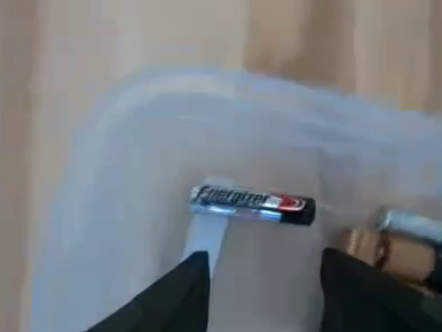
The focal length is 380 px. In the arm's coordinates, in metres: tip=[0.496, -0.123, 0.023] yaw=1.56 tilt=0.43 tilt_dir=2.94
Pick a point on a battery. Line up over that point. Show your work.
Battery: at (251, 204)
Where the gripper would land: (255, 262)
Gap right in the picture ~ -0.003 m
Gap up in the picture ~ 0.020 m
Picture right, in the arm's axes = (cos(yaw), sin(yaw)) = (cos(1.56), sin(1.56)) = (0.011, 1.000)
Picture up, in the arm's axes = (-sin(yaw), cos(yaw)) = (-1.000, 0.011)
Move = gap right * picture right + gap up * picture up = -0.003 * (0.011, 1.000) + 0.020 * (-1.000, 0.011) = (-0.020, -0.003) m
New position = tip + move = (0.496, -0.123) + (-0.020, -0.003) = (0.476, -0.126) m
Length of the move = sqrt((-0.020)**2 + (-0.003)**2) = 0.02022 m
Lined up already (within 0.02 m)? 0.02022 >= 0.02, so no
